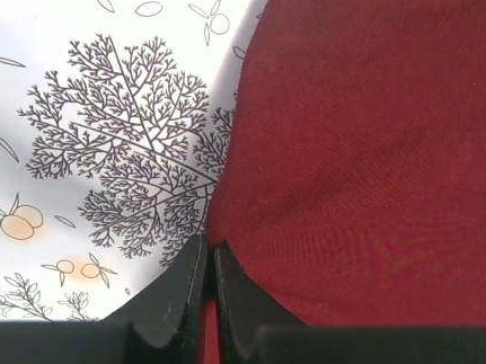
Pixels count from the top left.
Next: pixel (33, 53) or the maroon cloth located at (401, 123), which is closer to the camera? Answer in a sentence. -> Pixel (33, 53) is nearer the lens.
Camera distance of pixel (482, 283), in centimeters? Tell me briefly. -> 20.0cm or so.
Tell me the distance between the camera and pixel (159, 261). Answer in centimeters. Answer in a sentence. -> The camera is 16.2cm from pixel (159, 261).
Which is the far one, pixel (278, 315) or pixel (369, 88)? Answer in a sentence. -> Pixel (369, 88) is further.
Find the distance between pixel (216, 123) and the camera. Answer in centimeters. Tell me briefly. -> Estimated at 14.0cm.
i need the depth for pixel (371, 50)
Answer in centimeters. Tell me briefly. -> Estimated at 13.6cm.
